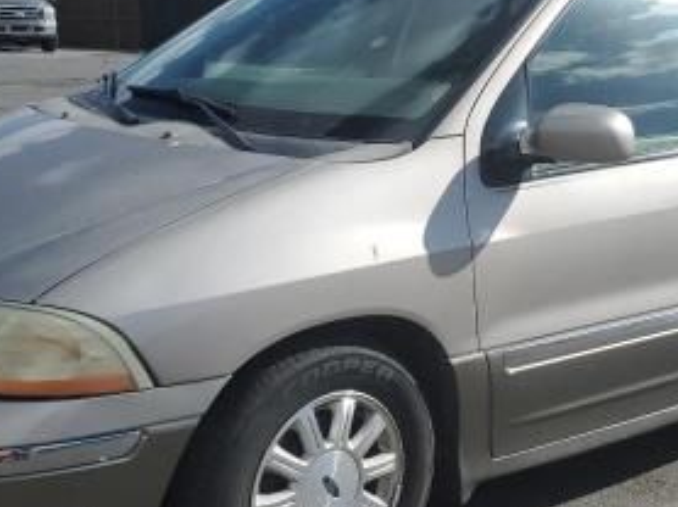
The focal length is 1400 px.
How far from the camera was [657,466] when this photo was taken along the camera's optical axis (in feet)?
15.5

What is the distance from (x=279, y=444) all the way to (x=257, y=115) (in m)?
1.05

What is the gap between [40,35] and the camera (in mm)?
32429

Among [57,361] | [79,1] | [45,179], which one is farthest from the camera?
[79,1]

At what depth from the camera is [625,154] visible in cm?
371

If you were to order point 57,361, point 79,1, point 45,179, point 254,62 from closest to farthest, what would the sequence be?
point 57,361
point 45,179
point 254,62
point 79,1

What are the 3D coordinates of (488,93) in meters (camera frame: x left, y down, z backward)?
(-0.41, -0.44, -3.83)

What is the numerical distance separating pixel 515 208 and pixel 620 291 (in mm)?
488

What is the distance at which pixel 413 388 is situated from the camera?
11.8 ft

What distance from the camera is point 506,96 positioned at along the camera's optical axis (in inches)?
152

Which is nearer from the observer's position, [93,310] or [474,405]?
[93,310]

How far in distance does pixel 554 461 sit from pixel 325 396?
1254mm

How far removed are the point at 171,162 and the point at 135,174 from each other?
4.6 inches

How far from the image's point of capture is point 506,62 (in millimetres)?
3894

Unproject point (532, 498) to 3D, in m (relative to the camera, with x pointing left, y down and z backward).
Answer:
(-0.62, 0.78, -4.43)

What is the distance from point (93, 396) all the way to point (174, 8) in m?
36.4

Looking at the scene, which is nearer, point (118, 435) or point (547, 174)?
point (118, 435)

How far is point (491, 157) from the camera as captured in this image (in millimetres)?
3769

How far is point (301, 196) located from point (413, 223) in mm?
315

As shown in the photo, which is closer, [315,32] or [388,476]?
[388,476]

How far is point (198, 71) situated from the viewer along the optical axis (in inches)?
176

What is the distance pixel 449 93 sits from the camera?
383 cm

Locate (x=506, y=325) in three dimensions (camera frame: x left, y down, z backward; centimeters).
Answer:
(-45, 19, -378)
